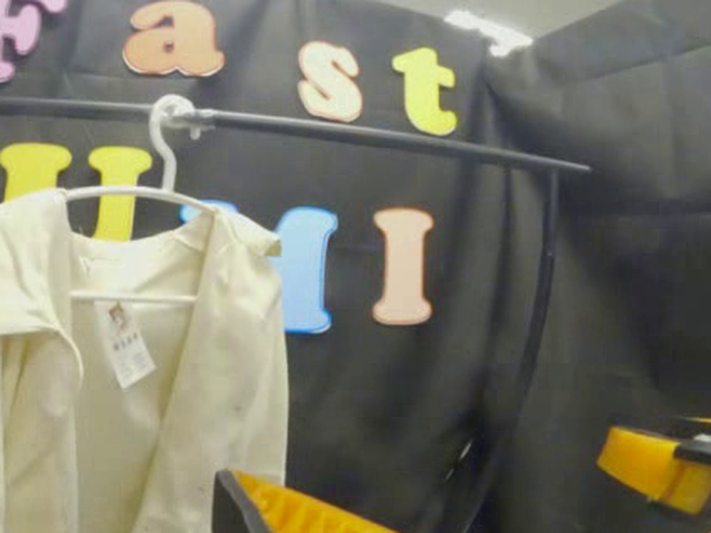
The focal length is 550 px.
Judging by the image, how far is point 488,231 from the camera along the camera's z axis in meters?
1.527

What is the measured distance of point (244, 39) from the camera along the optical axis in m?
1.274

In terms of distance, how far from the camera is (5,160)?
957 millimetres

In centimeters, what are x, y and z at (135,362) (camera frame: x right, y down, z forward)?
(-19.4, 10.2, 45.3)

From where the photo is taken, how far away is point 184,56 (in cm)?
119.1

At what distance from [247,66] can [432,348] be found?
3.146 feet

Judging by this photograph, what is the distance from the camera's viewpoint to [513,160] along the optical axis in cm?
59.9

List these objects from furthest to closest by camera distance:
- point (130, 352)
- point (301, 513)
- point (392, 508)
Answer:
point (392, 508) > point (130, 352) > point (301, 513)

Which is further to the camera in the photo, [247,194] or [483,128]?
[483,128]

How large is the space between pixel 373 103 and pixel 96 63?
0.744m

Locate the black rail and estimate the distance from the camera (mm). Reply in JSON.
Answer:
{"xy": [274, 126], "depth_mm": 474}

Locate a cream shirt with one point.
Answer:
[76,432]

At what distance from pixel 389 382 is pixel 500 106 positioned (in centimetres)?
92.1

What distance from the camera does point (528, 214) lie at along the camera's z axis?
1.509 meters

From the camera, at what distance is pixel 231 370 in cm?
49.1

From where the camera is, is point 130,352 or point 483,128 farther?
point 483,128

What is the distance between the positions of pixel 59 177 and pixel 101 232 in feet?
0.610

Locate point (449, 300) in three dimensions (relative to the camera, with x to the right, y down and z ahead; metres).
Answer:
(0.268, 0.103, 1.478)

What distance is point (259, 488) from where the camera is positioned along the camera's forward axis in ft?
0.509
